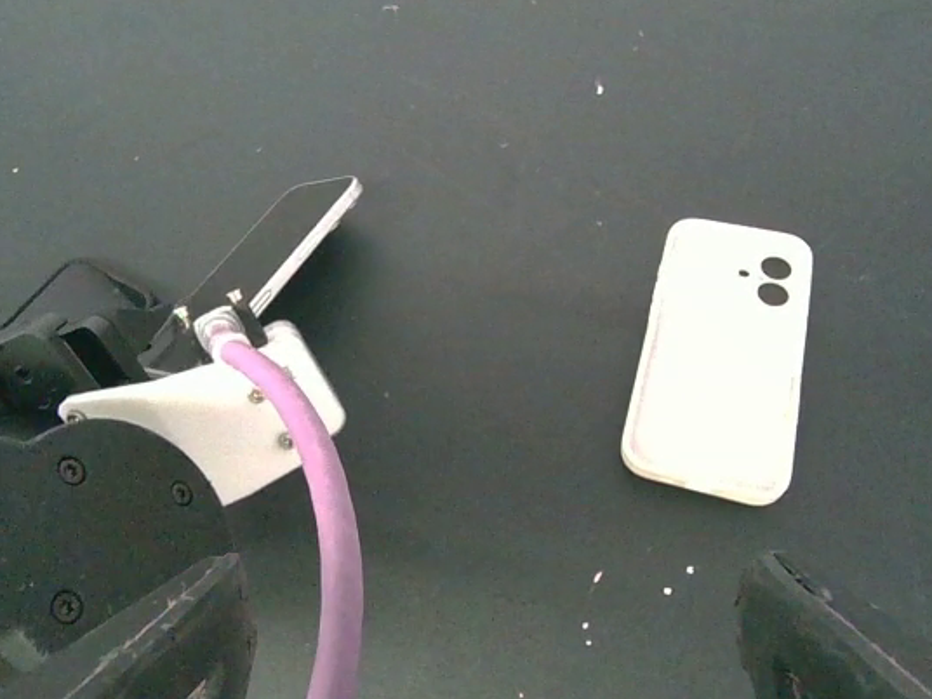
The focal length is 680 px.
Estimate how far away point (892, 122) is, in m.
0.407
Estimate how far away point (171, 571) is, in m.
0.148
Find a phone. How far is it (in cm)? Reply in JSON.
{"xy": [713, 412], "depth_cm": 32.7}
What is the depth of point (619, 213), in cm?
39.4
